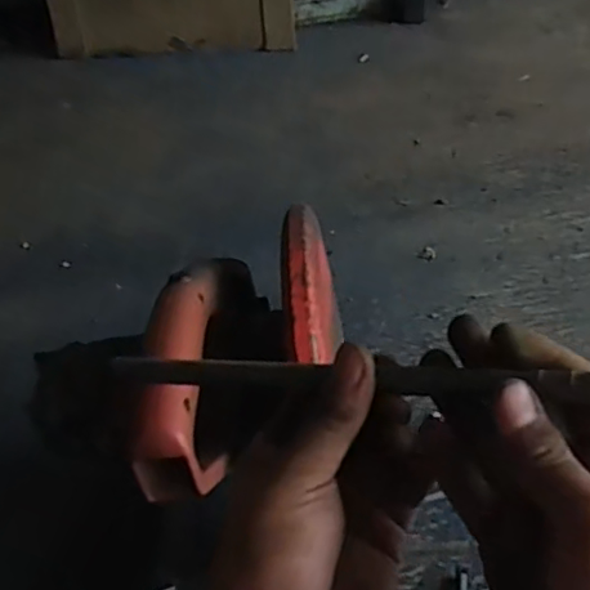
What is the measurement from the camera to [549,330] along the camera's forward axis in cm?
106.8

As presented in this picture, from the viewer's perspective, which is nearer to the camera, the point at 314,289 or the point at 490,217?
the point at 314,289

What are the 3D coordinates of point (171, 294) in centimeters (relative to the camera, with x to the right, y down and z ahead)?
(-8.3, -0.1, 50.8)

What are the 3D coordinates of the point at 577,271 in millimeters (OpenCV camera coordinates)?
(469, -39, 1155)

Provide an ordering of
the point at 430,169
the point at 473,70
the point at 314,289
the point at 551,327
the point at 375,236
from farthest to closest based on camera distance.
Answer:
the point at 473,70, the point at 430,169, the point at 375,236, the point at 551,327, the point at 314,289

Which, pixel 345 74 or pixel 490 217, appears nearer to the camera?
pixel 490 217

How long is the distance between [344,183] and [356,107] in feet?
0.97

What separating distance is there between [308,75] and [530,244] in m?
0.77

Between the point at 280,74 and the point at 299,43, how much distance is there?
0.18 meters

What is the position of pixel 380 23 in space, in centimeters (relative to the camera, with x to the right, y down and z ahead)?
(23.2, -73.5, 191.3)

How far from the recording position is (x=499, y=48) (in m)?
1.74

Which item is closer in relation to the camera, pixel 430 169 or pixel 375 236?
pixel 375 236

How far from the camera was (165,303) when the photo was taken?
499 millimetres

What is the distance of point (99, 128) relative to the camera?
1466 millimetres

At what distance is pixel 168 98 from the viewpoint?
155.9 cm

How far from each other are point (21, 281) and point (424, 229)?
0.70 metres

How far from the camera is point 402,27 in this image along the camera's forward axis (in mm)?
1889

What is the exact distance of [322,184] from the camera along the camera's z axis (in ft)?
4.57

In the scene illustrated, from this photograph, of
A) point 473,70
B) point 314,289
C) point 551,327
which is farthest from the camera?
point 473,70

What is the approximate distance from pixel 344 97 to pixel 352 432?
1460 millimetres

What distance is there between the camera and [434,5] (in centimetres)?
196.2

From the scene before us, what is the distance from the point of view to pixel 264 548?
256 millimetres

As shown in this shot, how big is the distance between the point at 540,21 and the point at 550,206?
80.6cm
